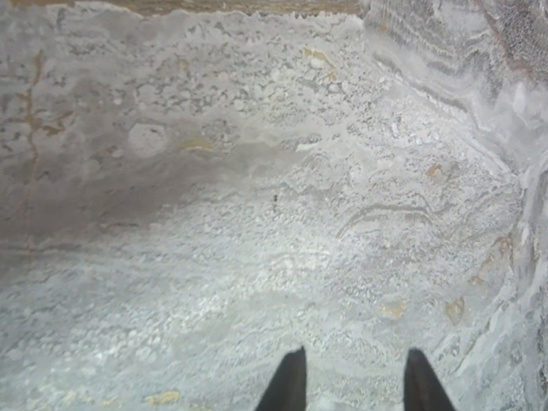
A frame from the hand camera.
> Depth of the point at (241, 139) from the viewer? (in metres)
Roughly 0.14 m from the viewpoint.
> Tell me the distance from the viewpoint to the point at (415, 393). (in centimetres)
Around 8 cm.
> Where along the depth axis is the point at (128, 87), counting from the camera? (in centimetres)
The camera is 13 cm from the point at (128, 87).
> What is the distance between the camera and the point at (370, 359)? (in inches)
I'd say 7 in.
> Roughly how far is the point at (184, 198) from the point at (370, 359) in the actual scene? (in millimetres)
roughly 111 mm
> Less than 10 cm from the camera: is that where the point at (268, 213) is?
No
